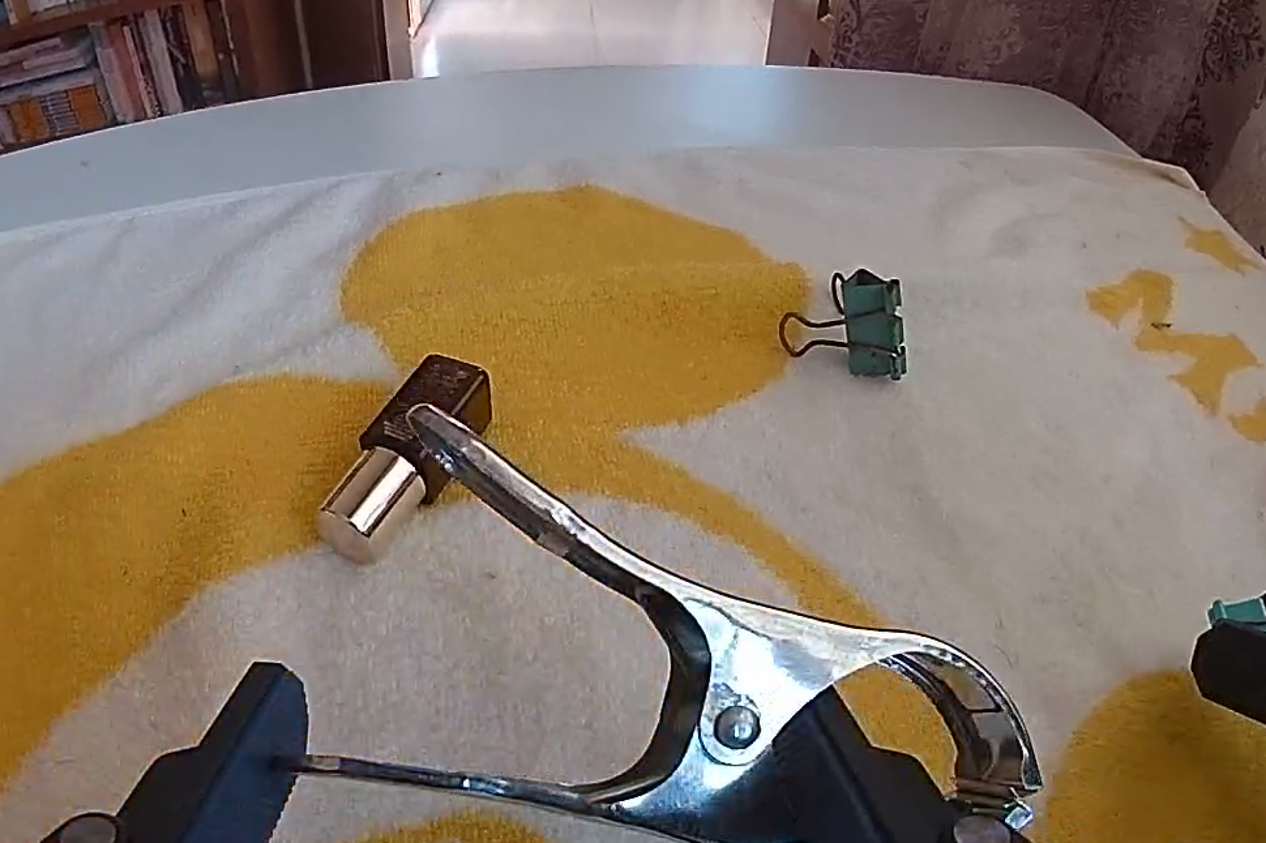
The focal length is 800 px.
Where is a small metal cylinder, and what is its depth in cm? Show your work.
Pixel: (375, 500)
Opposite edges: (335, 550), (407, 461)
Size in pixels = √((407 − 335)² + (550 − 461)²) = 114 px
Actual size ≈ 2.8 cm
Depth = focal length × actual size / size in pixels = 800 × 2.8 / 114 = 19.6 cm
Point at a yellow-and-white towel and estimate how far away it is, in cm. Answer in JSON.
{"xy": [4, 530], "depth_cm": 19.7}
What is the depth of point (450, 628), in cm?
18.0
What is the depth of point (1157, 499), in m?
0.199
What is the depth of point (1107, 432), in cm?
21.8
